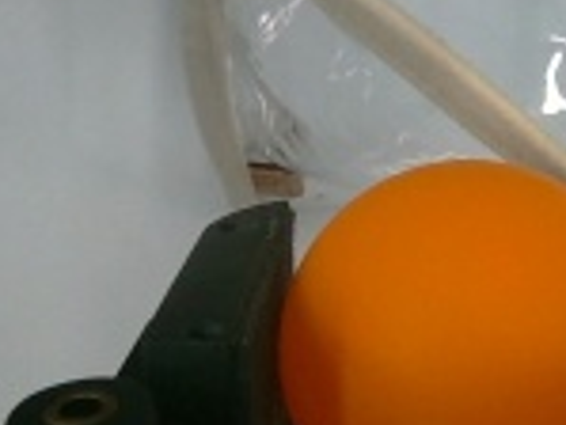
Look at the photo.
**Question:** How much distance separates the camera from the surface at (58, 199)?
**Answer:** ~35.6 cm.

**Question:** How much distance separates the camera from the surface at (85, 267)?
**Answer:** ~34.9 cm.

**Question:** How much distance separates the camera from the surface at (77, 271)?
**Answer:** ~35.0 cm.

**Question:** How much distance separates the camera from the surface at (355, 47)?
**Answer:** ~33.9 cm.

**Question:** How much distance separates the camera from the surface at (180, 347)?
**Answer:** ~7.7 cm.

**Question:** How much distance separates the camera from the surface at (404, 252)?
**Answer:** ~8.9 cm.

